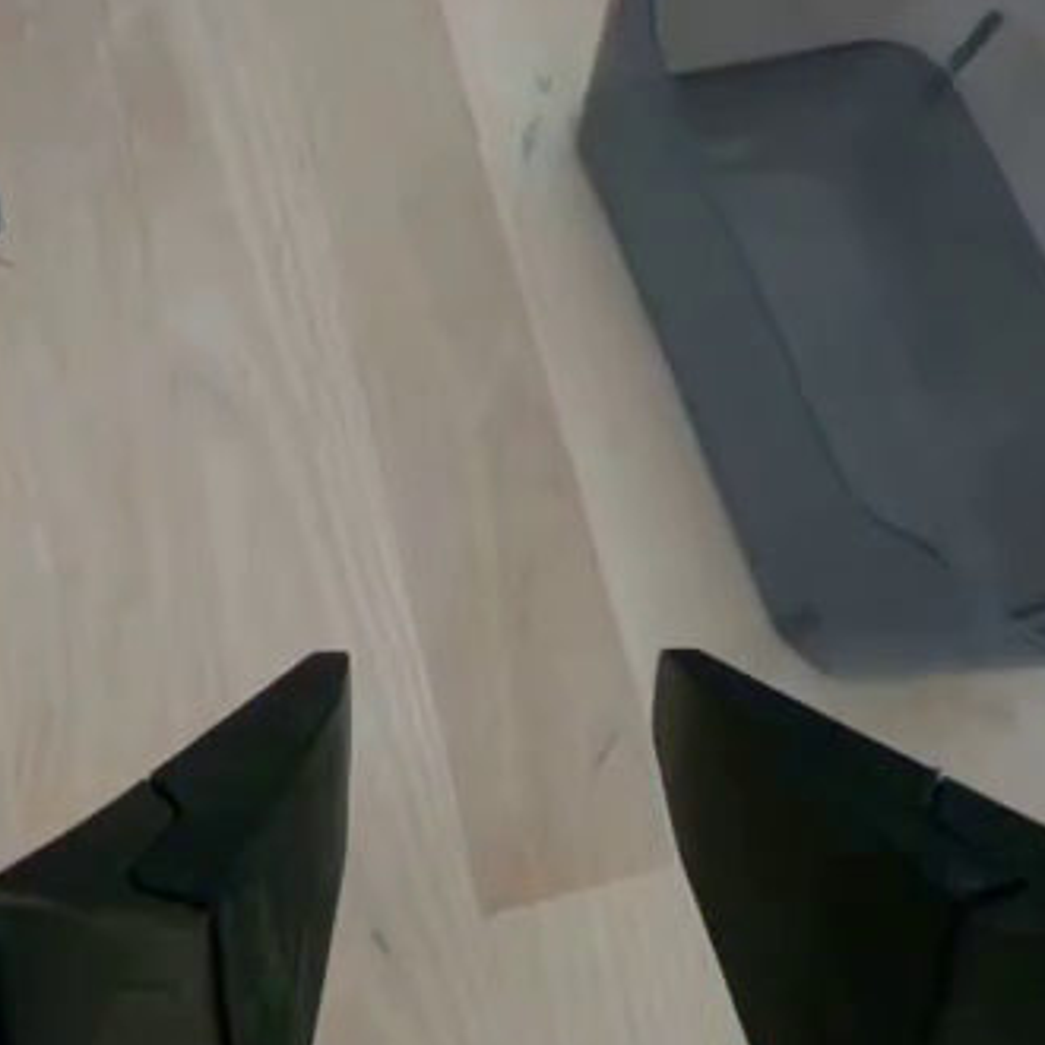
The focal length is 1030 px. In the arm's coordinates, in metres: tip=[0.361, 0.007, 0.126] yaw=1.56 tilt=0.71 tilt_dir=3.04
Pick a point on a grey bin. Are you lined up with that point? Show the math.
Grey bin: at (999, 172)
Where the gripper would land if lowered straight down: (407, 797)
Error right in the picture ≈ 0.171 m
Error up in the picture ≈ 0.177 m
Picture right, in the arm's axes = (cos(yaw), sin(yaw)) = (cos(1.56), sin(1.56)) = (0.011, 1.000)
Picture up, in the arm's axes = (-sin(yaw), cos(yaw)) = (-1.000, 0.011)
Move = error right × picture right + error up × picture up = 0.171 × (0.011, 1.000) + 0.177 × (-1.000, 0.011) = (-0.175, 0.173) m
New position = tip + move = (0.361, 0.007) + (-0.175, 0.173) = (0.186, 0.180) m
Length of the move = √((-0.175)² + 0.173²) = 0.246 m
Lined up (within 0.02 m)? 0.246 ≥ 0.02, so no
